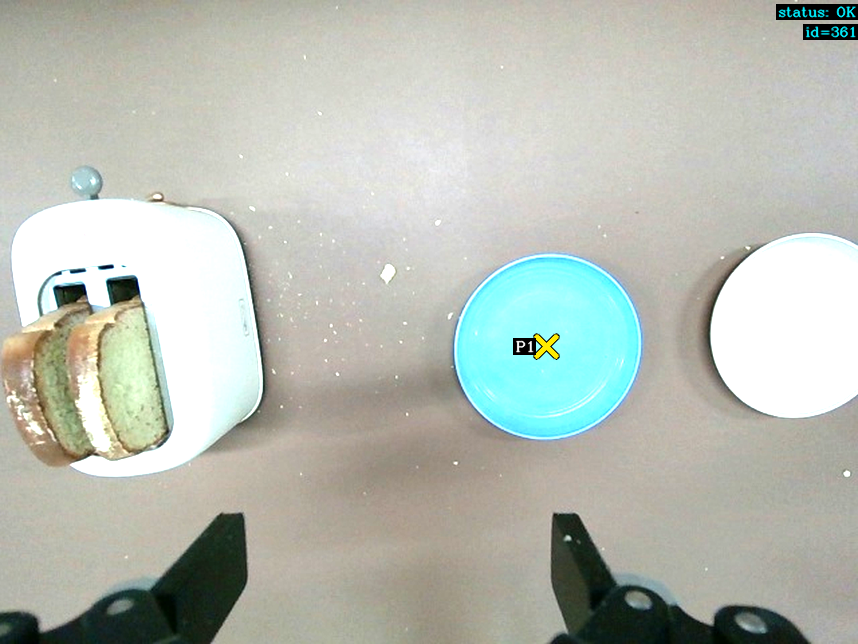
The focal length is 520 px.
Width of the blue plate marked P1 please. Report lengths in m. 0.201 meters
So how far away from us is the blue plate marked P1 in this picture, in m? 0.568 meters
